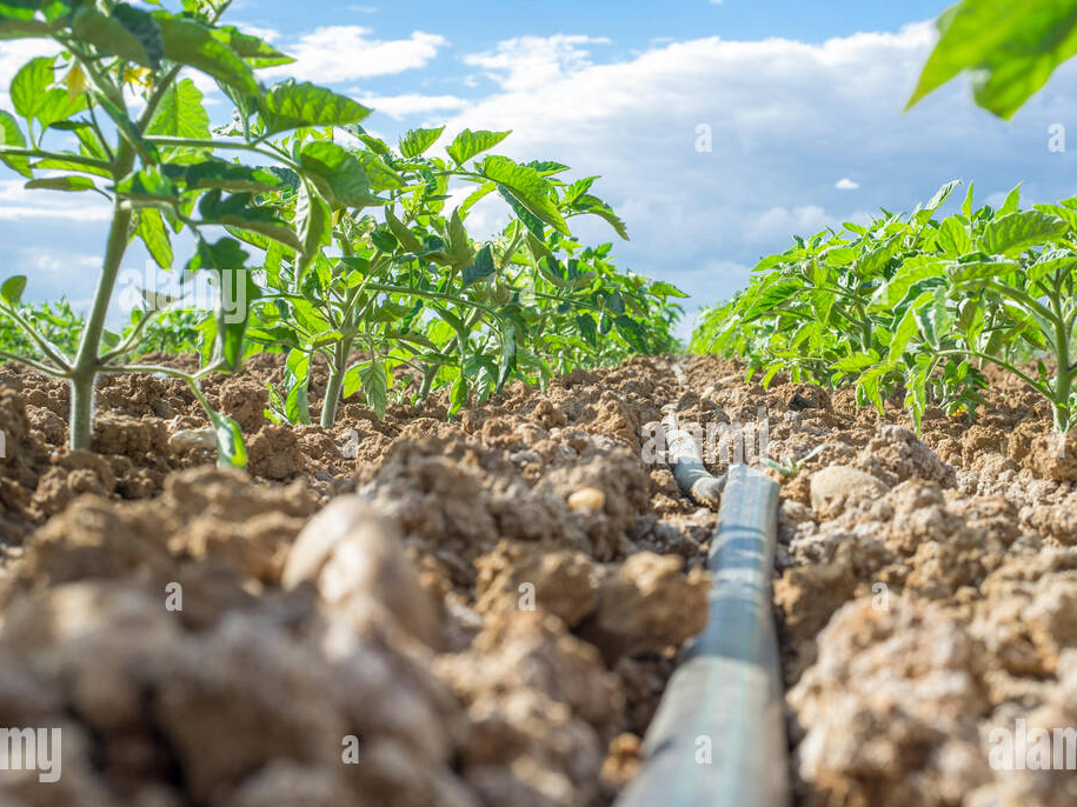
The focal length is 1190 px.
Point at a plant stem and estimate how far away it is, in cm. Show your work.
Position in the image: (97, 327)
Opposite edges: (72, 446), (130, 149)
Size in pixels = sqrt((130 - 72)^2 + (446 - 149)^2) = 303 px
Actual size ≈ 20.0 cm
Depth = focal length * actual size / size in pixels = 1190 * 20.0 / 303 = 78.5 cm
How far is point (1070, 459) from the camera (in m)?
1.030
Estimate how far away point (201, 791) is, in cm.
40.1
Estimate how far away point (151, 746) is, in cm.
40.8
